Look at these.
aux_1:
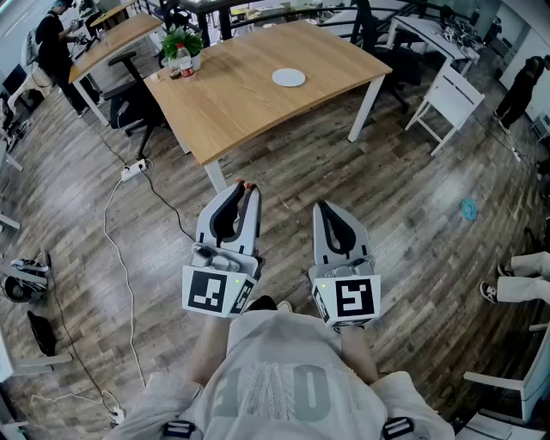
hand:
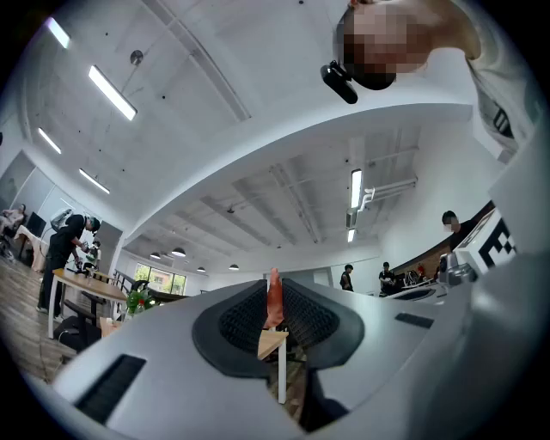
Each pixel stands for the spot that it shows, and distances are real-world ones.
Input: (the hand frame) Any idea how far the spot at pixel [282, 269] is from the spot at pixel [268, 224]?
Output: Around 2.66 meters, point to point.
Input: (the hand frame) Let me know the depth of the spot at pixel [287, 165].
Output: It's 2.64 meters away.
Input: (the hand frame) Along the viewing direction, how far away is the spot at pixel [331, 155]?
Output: The spot at pixel [331, 155] sits about 2.47 meters away.
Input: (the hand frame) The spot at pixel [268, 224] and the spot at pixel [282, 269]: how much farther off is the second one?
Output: About 1.02 meters further away.
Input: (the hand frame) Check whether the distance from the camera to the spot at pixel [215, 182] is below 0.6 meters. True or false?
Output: False.
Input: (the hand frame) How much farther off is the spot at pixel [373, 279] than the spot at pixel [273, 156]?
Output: The spot at pixel [373, 279] is farther by 3.55 meters.
